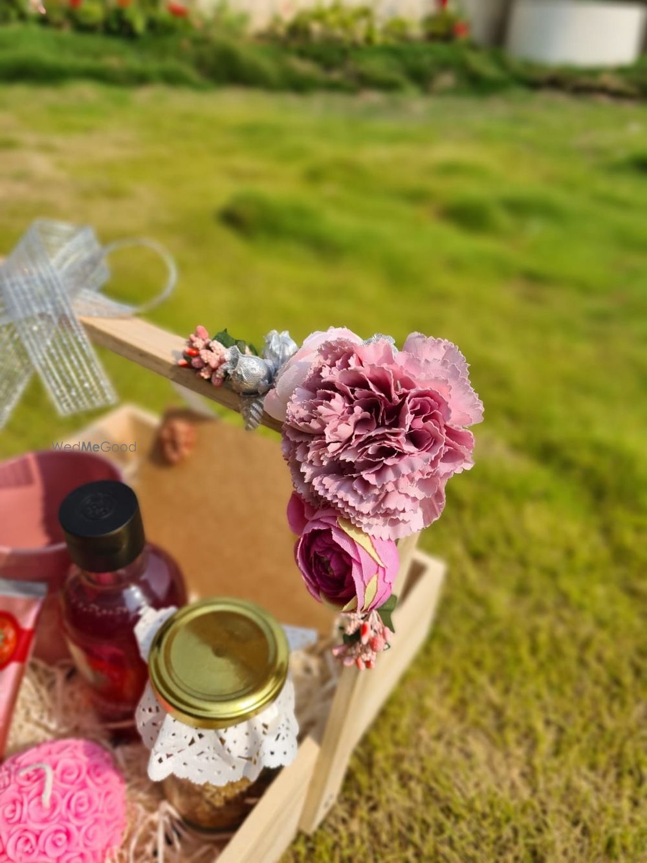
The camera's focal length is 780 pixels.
### Kindly provide the distance between the black bottle cap at (x=102, y=526) and the white lace doily at (x=213, y=743). I need it in cm. Roughly is fine.
11

### Kindly provide the distance between the glass bottle at (x=112, y=594) and the glass jar at (x=217, y=694). I need it in cm. Roughly is fine.
8

### Kindly provide the distance between the spot at pixel (x=213, y=575) and the spot at pixel (x=144, y=344). I need it in cm. Roughly is fine.
20

